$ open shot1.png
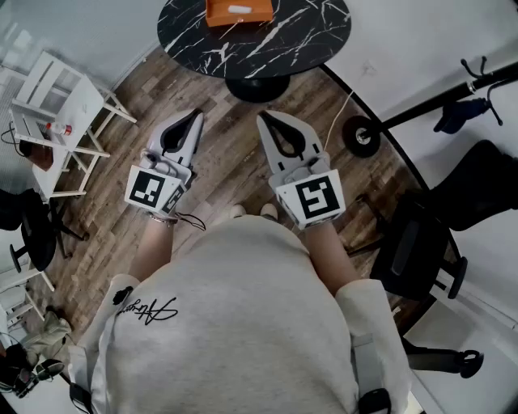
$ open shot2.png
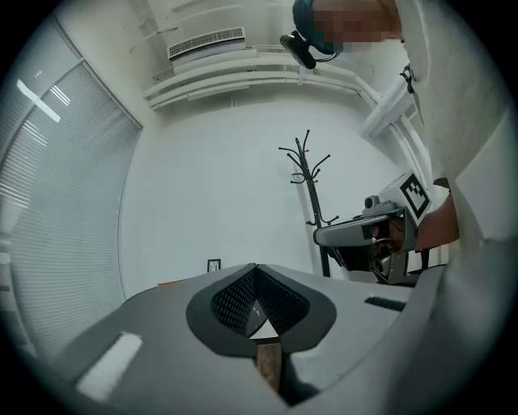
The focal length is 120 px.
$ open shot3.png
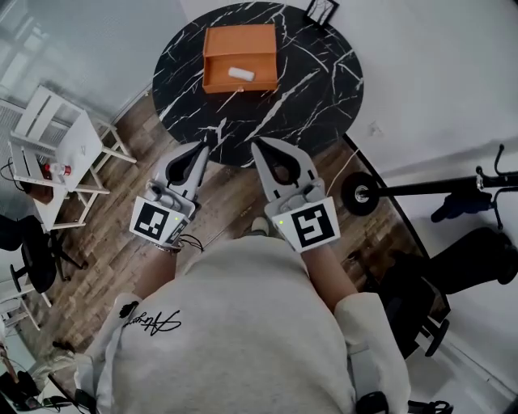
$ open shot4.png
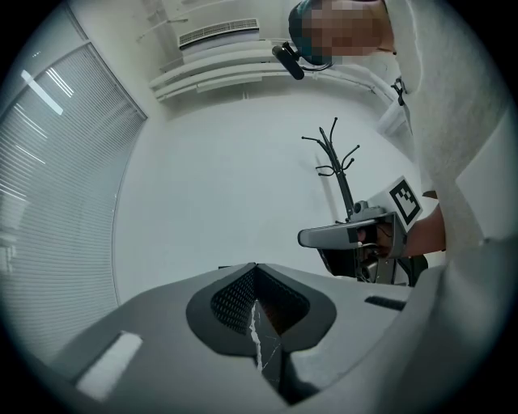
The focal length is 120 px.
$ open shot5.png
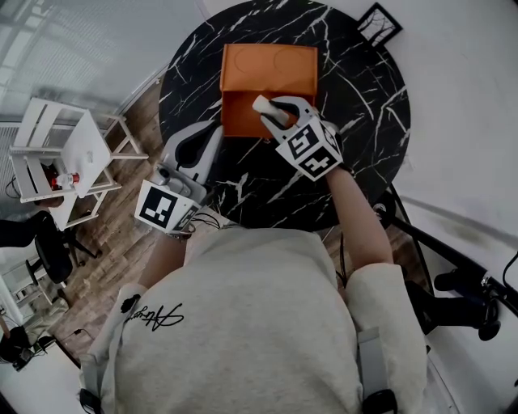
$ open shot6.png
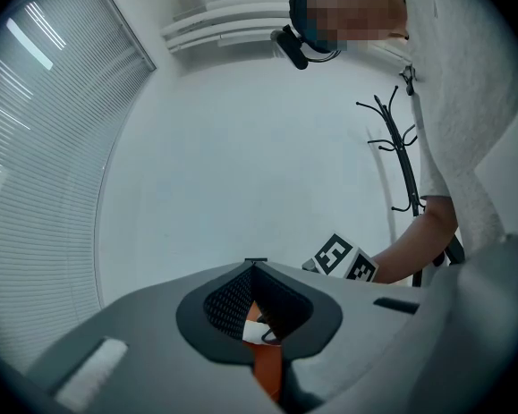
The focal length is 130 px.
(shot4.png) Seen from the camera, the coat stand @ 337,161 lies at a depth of 0.70 m.
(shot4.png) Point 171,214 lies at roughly 0.91 m from the camera.
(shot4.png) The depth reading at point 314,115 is 1.10 m.
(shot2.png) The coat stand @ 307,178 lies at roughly 0.85 m from the camera.
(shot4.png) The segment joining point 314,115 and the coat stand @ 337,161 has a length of 0.82 m.
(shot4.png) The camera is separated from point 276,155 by 0.98 m.
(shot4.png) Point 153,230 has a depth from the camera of 0.88 m.
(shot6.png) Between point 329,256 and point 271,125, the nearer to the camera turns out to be point 329,256.
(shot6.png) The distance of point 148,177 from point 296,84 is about 1.36 m.
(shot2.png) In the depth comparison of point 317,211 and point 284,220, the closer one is point 317,211.
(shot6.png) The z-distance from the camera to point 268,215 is 0.70 m.
